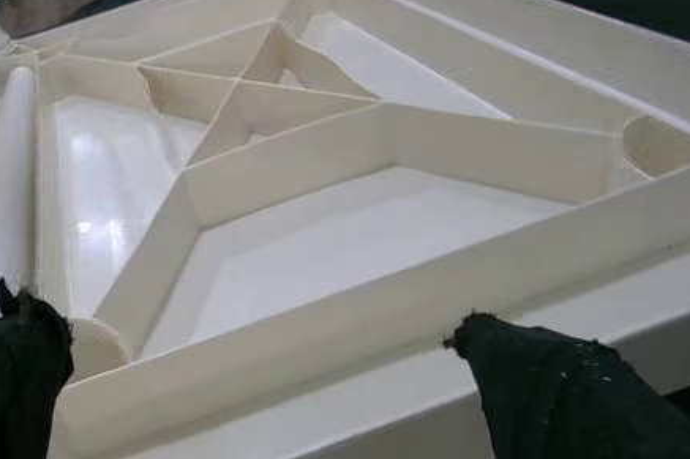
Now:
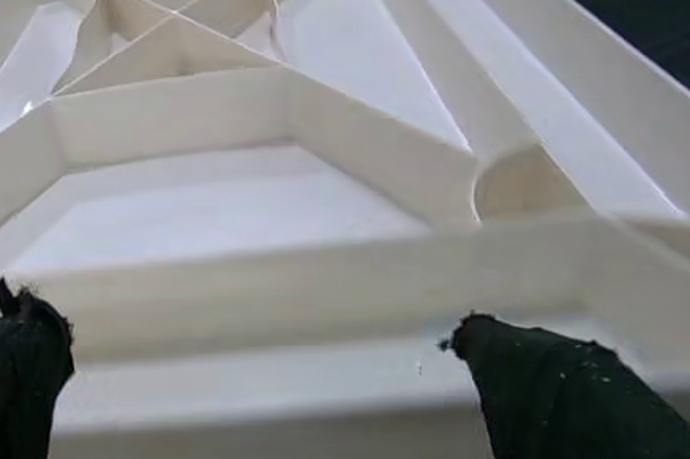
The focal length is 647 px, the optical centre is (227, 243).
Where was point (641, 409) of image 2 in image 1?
on the gripper
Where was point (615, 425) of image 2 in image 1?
on the gripper
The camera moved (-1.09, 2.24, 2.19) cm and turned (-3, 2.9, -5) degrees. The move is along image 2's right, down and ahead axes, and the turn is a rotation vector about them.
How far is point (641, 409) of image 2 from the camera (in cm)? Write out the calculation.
Same point in image 1: it moves with the camera, so can't triangulate
Estimated depth ≈ 6.8 cm
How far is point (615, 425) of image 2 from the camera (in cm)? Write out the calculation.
Same point in image 1: it moves with the camera, so can't triangulate
Estimated depth ≈ 6.8 cm
